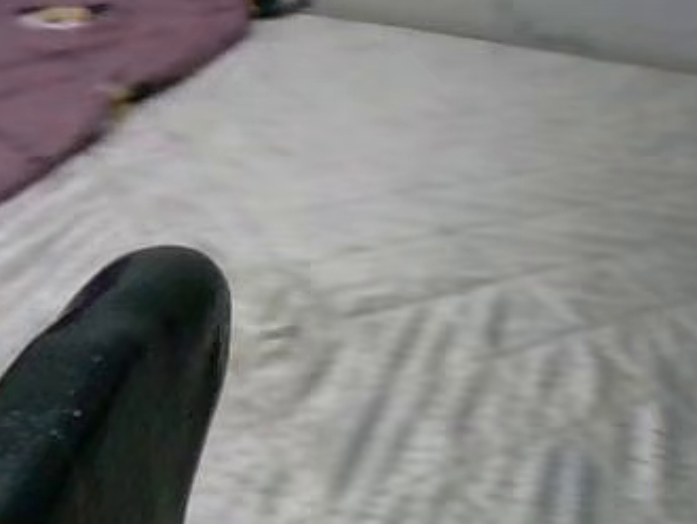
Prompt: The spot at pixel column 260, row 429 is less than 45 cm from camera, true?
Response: no

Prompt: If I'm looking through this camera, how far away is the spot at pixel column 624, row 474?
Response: 57.7 cm or so.

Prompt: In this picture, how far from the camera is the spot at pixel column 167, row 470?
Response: Roughly 8.6 cm.

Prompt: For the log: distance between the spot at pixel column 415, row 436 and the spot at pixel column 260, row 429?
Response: About 10.8 cm.

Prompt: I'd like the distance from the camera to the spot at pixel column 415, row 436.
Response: It's 60.9 cm away.

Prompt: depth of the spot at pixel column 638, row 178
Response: Roughly 97.8 cm from the viewpoint.

